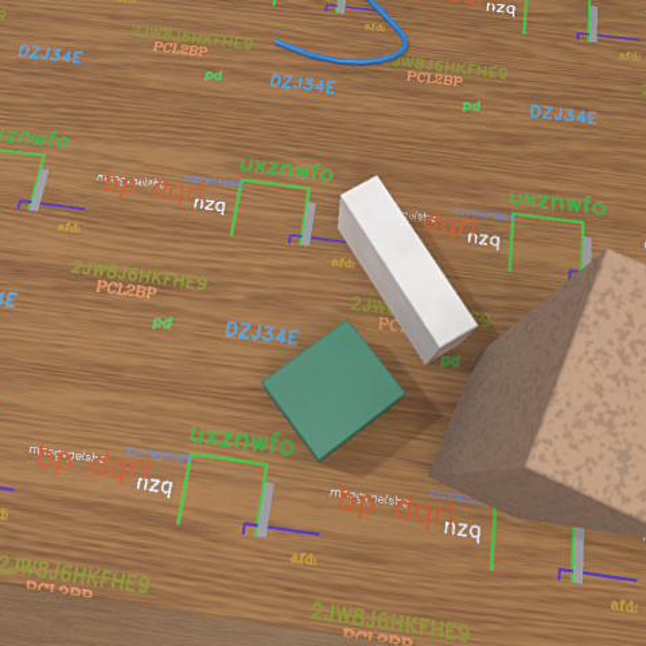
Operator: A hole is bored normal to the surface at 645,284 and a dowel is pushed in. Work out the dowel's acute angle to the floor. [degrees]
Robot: 90
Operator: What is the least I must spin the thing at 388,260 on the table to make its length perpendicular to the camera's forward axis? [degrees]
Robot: 59
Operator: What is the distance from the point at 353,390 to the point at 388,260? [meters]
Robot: 0.07
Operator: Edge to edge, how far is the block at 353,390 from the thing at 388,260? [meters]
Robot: 0.03
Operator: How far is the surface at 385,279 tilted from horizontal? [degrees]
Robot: 90
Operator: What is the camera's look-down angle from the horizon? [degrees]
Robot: 75
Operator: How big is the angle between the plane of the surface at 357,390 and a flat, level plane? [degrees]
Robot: 0
